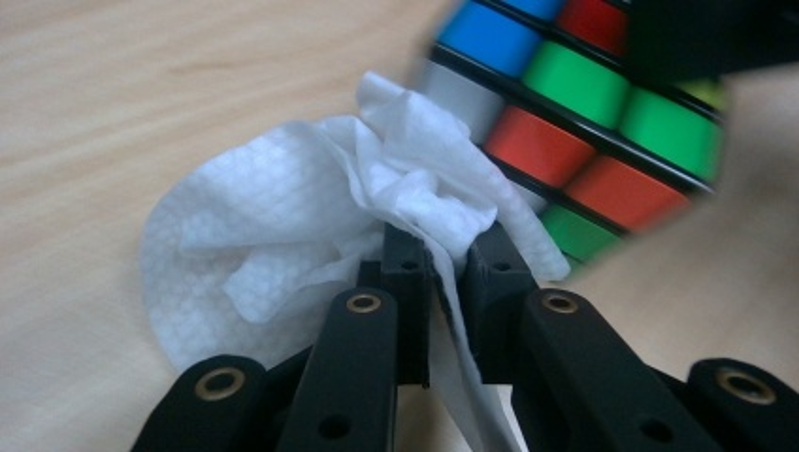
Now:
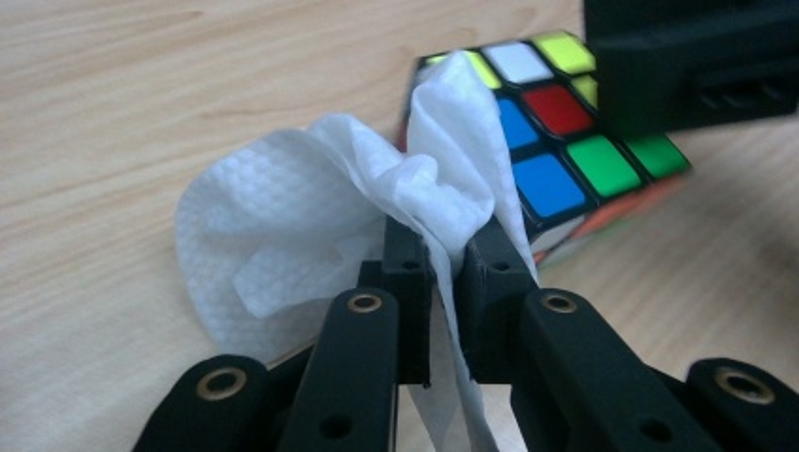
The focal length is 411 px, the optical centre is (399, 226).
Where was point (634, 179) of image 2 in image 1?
moved
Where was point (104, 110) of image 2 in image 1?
[57, 67]
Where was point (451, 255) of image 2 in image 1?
moved
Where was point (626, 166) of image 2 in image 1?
moved
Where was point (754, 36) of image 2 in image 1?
moved
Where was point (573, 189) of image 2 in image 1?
moved
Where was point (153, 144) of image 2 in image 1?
[116, 106]
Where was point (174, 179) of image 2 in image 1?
[142, 147]
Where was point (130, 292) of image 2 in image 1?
[95, 282]
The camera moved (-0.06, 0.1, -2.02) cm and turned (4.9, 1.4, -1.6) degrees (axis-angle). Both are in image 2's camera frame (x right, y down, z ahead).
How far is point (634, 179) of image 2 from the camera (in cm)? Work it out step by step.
Match in image 1: it moved, so can't triangulate
Depth: about 10.4 cm
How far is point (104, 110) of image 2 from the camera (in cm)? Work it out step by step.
Match in image 1: (57, 67)
Lens distortion: small
Corrected for the turn = (57, 67) rotated by (-4.9, -1.4, 1.6) degrees = (54, 94)
Parallax in x = 54 - 104 = -50 px
Pixels from centre = 54 - 399 = -345 px
Depth = (focal length * move right - pixels from centre * move ahead) / parallax = (411 * (-0.06) - (-345) * (-2.02)) / (-50) = (-24.66 - 696.9) / (-50) = -721.56 / (-50) = 14.4 cm
